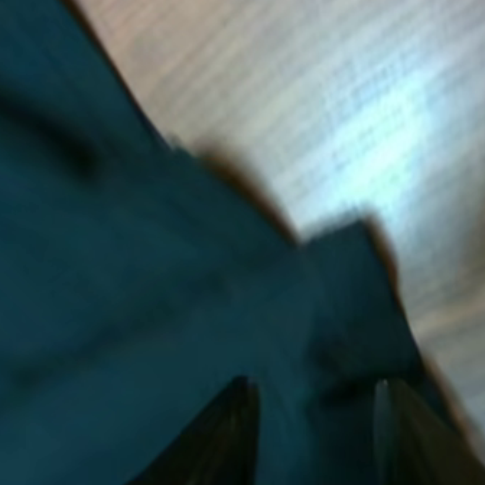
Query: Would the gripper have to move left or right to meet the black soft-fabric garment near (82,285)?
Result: left
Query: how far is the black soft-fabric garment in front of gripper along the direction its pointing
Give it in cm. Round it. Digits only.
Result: 7
